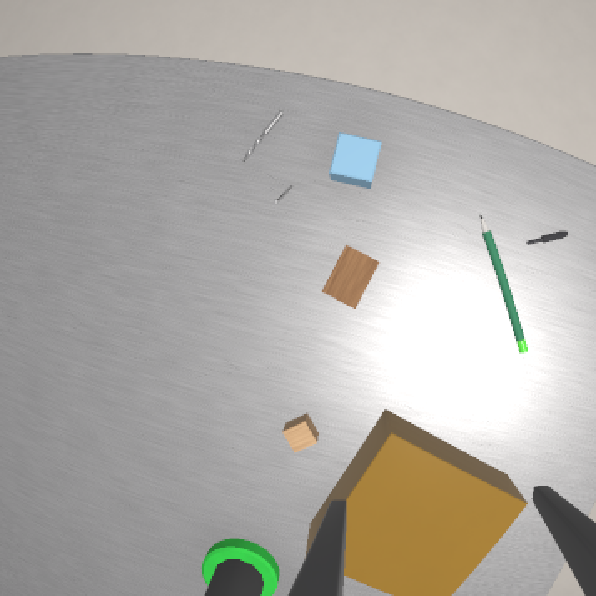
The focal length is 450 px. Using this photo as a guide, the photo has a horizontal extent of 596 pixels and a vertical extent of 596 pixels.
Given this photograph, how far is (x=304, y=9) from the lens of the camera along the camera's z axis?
3.582 ft

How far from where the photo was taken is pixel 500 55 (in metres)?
1.038

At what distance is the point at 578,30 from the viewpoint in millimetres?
995

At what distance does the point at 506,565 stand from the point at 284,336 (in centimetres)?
37.5

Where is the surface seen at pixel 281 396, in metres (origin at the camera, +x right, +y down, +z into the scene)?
(-0.017, 0.096, 0.430)

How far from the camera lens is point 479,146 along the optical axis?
0.390 metres

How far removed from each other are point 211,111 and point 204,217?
109mm

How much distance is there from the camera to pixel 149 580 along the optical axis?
0.471m

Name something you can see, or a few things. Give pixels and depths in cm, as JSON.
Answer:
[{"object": "plug", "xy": [548, 237], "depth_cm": 38.1}, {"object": "box", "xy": [418, 513], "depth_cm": 35.7}, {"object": "pen", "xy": [505, 287], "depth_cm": 38.8}, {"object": "block", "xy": [351, 276], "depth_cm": 37.1}, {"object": "cube", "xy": [301, 433], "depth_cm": 40.5}]

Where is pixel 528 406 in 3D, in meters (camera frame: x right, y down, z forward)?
(0.234, 0.109, 0.402)

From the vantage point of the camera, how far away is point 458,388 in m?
0.409

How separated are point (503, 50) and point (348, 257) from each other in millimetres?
1079

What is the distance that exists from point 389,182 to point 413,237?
0.057 m

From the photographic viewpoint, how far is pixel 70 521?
0.477m

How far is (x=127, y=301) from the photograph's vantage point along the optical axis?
44.2 cm

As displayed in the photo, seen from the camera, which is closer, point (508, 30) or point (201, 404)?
point (201, 404)
